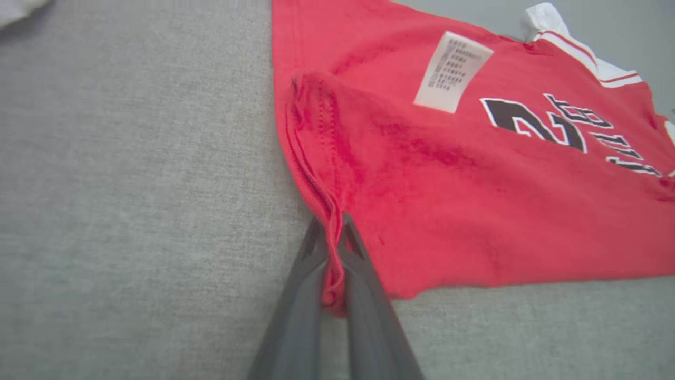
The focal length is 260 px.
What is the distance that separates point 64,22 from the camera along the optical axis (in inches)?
4.65

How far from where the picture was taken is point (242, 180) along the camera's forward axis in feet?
0.339

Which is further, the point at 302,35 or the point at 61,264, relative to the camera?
the point at 302,35

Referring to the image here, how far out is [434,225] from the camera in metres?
0.112

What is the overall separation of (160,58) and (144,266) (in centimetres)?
10.2

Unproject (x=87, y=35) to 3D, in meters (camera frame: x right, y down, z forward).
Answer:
(-0.122, -0.081, 0.118)

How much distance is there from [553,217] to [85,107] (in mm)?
224

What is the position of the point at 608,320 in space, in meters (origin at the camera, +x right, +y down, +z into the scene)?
(0.140, 0.061, 0.125)

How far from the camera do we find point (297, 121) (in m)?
0.117

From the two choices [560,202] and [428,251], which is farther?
[560,202]

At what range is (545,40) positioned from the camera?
24.5 centimetres

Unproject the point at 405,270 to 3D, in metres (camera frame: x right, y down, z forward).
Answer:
(0.027, 0.027, 0.102)

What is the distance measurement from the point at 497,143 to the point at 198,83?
6.24 inches

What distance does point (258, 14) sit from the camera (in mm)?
162

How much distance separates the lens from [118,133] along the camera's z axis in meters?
0.099

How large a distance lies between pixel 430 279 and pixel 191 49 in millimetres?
159

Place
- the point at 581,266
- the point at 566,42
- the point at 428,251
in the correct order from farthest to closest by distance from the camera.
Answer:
the point at 566,42, the point at 581,266, the point at 428,251

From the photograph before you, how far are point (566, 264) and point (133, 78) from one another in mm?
224

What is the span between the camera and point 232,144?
0.359ft

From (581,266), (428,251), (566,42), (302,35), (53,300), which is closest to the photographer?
(53,300)

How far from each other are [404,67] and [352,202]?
0.110 metres

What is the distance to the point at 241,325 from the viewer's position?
8.3cm

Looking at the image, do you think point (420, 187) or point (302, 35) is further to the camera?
point (302, 35)
